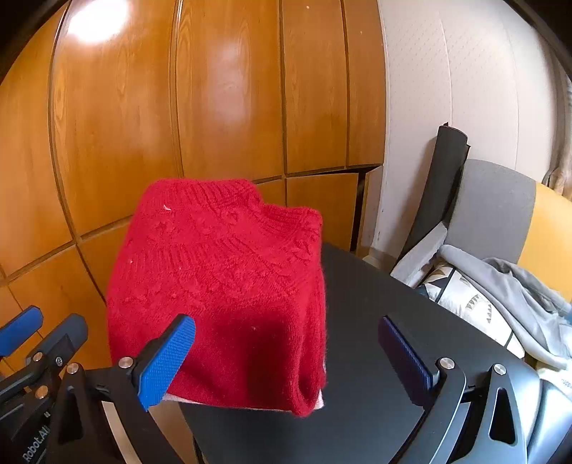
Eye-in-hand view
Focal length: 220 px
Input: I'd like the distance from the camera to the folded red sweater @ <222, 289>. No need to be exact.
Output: 19 cm
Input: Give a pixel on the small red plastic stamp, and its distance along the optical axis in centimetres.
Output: No small red plastic stamp in this image
